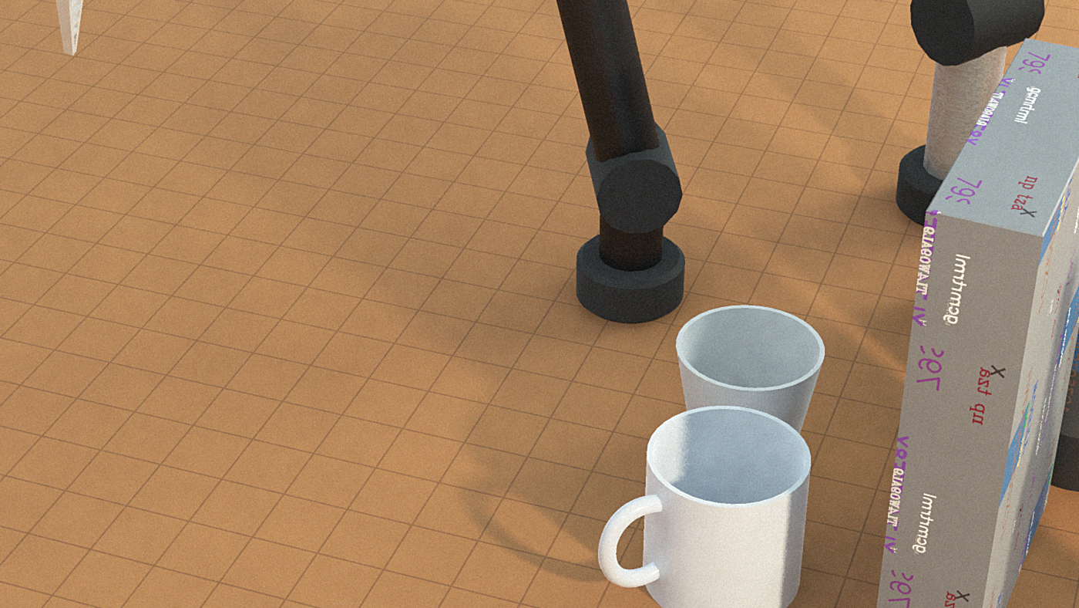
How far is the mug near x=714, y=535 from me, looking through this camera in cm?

109.3 cm.

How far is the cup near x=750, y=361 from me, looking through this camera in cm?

126.9 cm.

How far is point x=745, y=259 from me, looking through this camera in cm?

144.6 cm.

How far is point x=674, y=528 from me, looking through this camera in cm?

110.5 cm.

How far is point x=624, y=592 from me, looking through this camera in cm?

115.4 cm.

